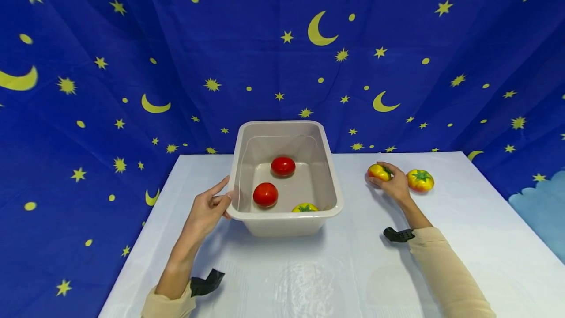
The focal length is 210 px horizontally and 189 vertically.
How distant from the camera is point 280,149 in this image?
0.672 m

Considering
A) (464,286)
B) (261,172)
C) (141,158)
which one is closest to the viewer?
(464,286)

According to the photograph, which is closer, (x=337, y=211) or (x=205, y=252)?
(x=337, y=211)

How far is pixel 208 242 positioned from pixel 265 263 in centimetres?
15.2

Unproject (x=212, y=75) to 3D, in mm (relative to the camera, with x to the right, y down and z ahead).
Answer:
(-170, -221, 499)

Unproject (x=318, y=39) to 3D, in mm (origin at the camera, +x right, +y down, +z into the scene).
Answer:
(76, -292, 458)

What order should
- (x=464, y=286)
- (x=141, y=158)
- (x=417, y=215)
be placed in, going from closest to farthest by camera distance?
(x=464, y=286), (x=417, y=215), (x=141, y=158)

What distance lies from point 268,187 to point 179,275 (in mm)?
289

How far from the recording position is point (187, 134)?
664 millimetres

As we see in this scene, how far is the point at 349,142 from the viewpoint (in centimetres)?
70.3

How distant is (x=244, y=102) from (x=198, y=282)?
461mm

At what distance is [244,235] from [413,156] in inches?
24.73

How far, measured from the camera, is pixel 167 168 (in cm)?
67.7

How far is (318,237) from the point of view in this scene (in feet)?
1.713

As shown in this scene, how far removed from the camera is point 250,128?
0.586m

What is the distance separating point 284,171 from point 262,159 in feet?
0.297

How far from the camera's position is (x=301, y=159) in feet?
2.250

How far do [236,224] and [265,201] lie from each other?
0.327 ft

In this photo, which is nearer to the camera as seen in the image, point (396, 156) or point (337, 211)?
point (337, 211)

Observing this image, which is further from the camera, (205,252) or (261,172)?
(261,172)

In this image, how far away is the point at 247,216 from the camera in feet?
1.269

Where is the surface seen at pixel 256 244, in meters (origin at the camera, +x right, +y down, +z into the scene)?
(-0.068, 0.231, 0.508)

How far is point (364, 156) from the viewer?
734 mm
